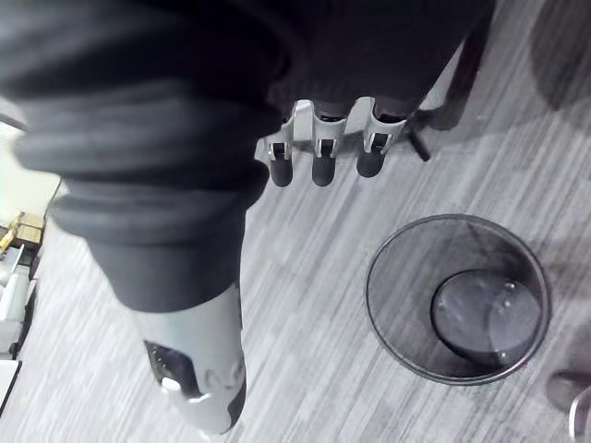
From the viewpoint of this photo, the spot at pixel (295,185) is 107.2 centimeters away.
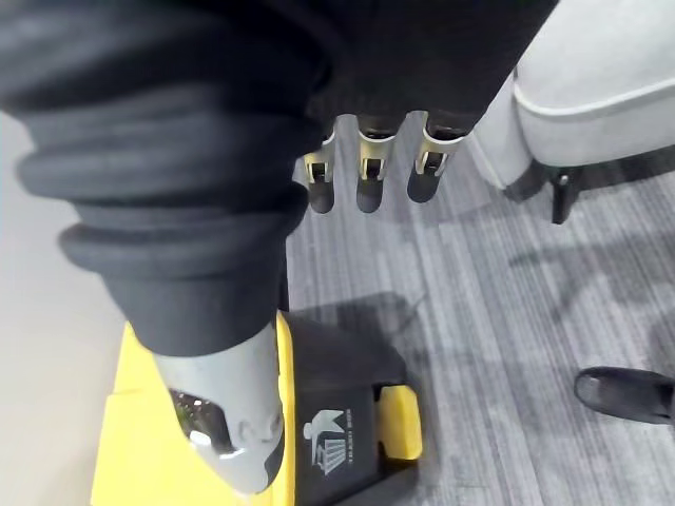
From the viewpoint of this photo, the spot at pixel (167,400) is 35.7 centimeters away.
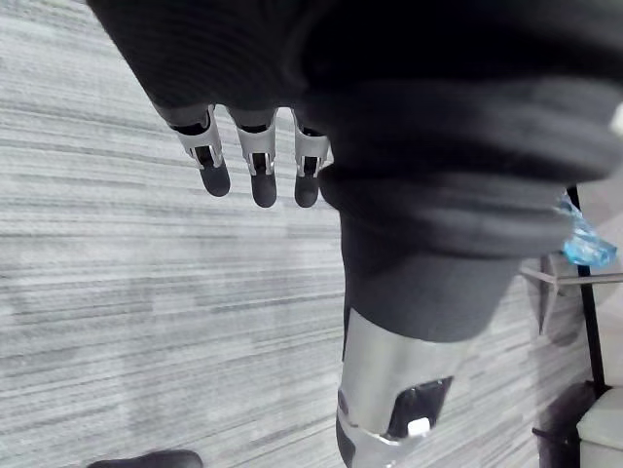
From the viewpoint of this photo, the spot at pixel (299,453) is 63.6 centimeters away.
